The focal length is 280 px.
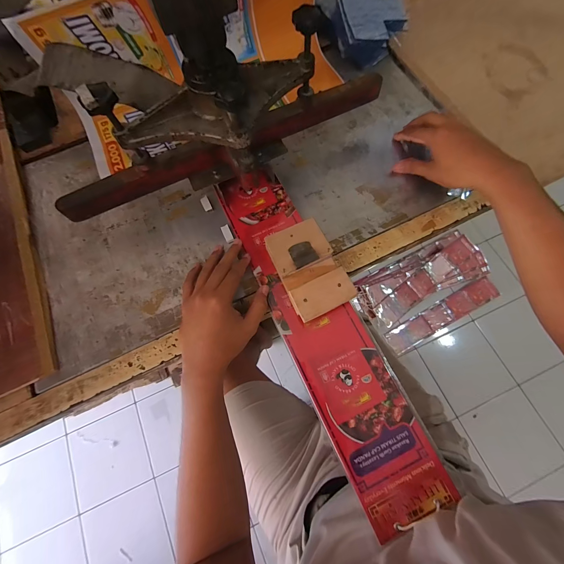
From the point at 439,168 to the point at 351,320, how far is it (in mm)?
251

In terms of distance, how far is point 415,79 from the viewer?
518mm

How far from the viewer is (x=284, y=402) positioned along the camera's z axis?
1.994 feet

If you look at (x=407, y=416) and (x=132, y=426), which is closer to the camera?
(x=407, y=416)

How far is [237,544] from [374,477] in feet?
0.64

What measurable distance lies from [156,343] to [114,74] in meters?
0.35

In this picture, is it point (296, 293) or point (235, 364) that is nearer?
point (296, 293)

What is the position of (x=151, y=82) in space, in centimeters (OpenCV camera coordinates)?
(-16.5, -25.3, 35.2)

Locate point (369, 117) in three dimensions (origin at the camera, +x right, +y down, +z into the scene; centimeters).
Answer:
(15.7, -29.5, 50.0)

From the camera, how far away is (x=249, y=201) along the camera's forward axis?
1.465 feet

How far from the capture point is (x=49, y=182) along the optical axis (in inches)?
18.97

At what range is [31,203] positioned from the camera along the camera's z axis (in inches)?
18.21

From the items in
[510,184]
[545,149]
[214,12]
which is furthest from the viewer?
[545,149]

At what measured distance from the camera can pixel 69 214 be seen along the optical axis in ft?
1.23

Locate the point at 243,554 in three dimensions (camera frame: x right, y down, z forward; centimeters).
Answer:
(-4.8, 33.8, 34.4)

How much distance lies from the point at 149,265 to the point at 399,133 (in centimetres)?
44.8

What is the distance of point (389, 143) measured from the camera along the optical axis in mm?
472

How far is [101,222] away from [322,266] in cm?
36.4

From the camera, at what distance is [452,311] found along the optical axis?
4.145 ft

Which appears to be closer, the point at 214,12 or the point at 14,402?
the point at 214,12

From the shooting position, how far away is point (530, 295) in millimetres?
373

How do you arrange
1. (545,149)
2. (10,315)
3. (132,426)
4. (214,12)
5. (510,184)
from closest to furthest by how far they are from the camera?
(214,12)
(510,184)
(10,315)
(545,149)
(132,426)

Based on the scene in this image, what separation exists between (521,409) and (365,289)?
32.39 inches
